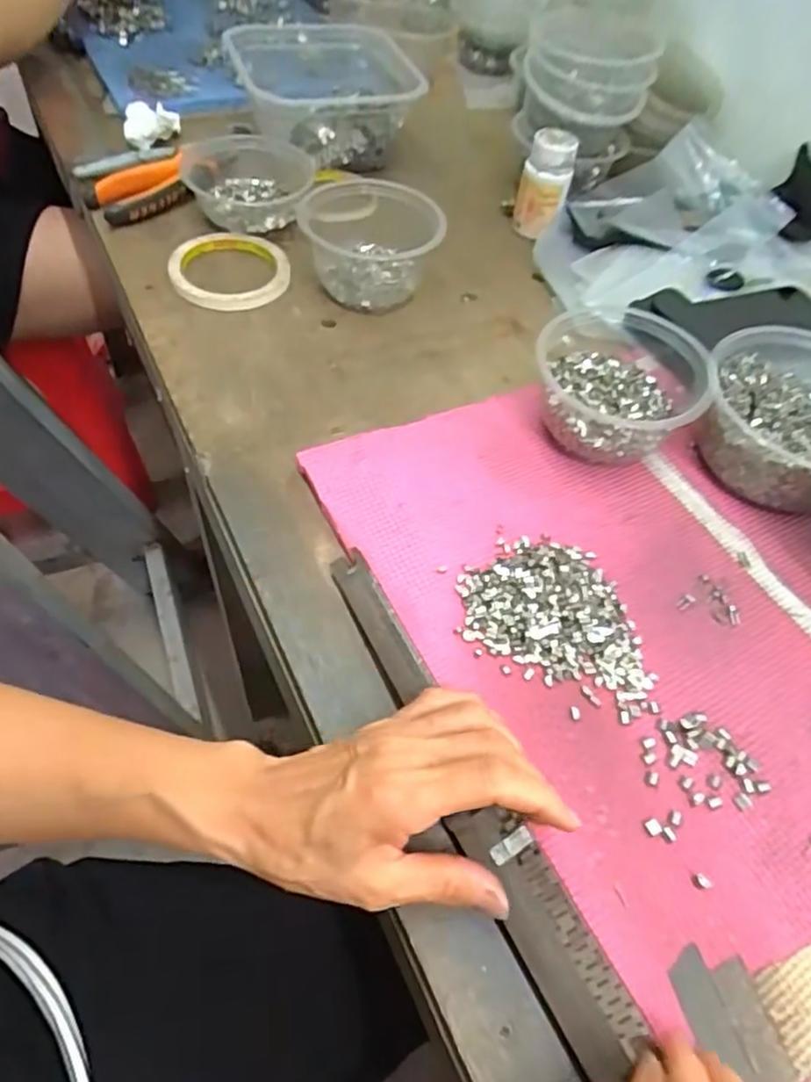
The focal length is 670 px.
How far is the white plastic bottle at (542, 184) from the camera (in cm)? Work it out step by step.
Edges: (560, 129), (529, 240)
Physical size ≈ 10.7 cm
Size in the image = √((560 − 529)² + (240 − 129)²) = 115 px
Distance = focal length × physical size ÷ size in the image = 670 × 10.7 ÷ 115 = 62.3 cm
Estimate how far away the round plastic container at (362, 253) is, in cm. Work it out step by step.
Edges: (297, 223), (446, 223)
Physical size ≈ 12.6 cm
Size in the image = 446 − 297 = 149 px
Distance = focal length × physical size ÷ size in the image = 670 × 12.6 ÷ 149 = 56.7 cm
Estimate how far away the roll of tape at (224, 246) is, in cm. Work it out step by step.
Edges: (166, 271), (291, 271)
Physical size ≈ 10.5 cm
Size in the image = 291 − 166 = 125 px
Distance = focal length × physical size ÷ size in the image = 670 × 10.5 ÷ 125 = 56.3 cm
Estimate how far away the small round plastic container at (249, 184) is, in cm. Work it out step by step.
Edges: (181, 175), (315, 175)
Physical size ≈ 12.4 cm
Size in the image = 315 − 181 = 134 px
Distance = focal length × physical size ÷ size in the image = 670 × 12.4 ÷ 134 = 62.0 cm
